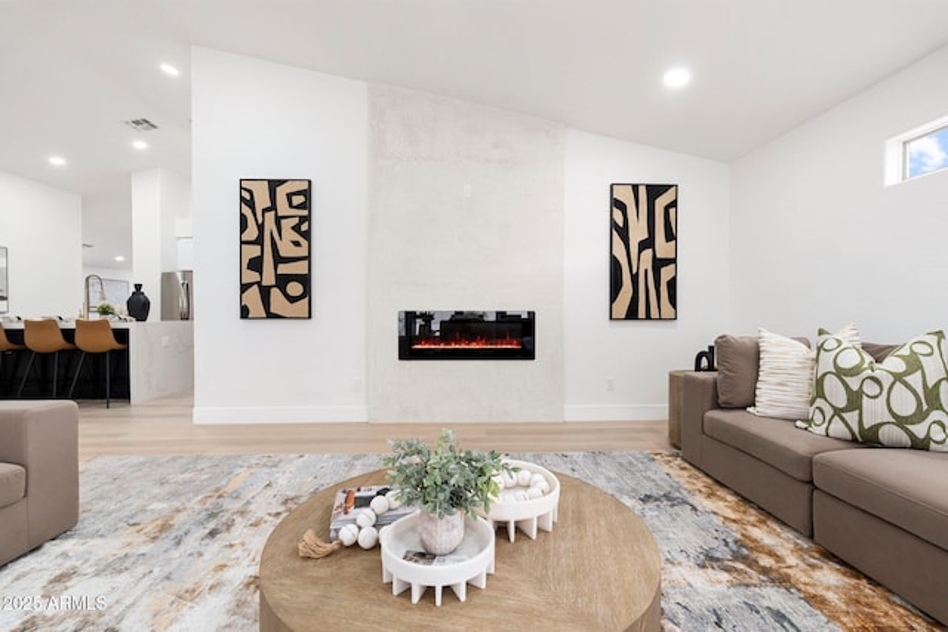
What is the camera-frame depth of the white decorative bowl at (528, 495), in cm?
132.0
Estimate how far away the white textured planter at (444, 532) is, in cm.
113.5
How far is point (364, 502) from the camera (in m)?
1.398
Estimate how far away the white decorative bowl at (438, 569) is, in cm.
108.1
